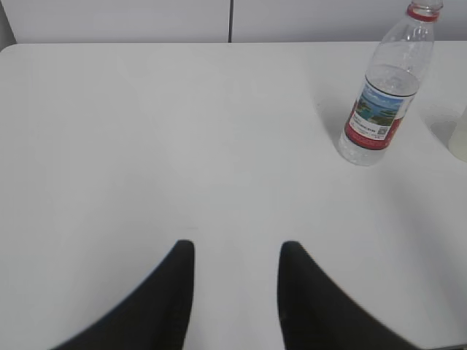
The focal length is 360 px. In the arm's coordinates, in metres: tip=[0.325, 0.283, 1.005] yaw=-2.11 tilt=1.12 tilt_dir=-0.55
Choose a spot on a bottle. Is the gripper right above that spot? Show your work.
Bottle: pixel (384, 91)
Going straight down, the gripper lands: below the image
Gap right in the image ≈ 0.168 m
Gap up in the image ≈ 0.284 m
Image right, in the arm's axes = (cos(yaw), sin(yaw)) = (cos(-2.11), sin(-2.11)) = (-0.513, -0.858)
Image up, in the arm's axes = (-sin(yaw), cos(yaw)) = (0.858, -0.513)
Move = gap right × image right + gap up × image up = 0.168 × (-0.513, -0.858) + 0.284 × (0.858, -0.513) = (0.157, -0.290) m
New position = tip + move = (0.325, 0.283) + (0.157, -0.290) = (0.482, -0.007) m
Length of the move = √(0.157² + (-0.290)²) = 0.330 m
Lined up (within 0.02 m)? 0.330 ≥ 0.02, so no
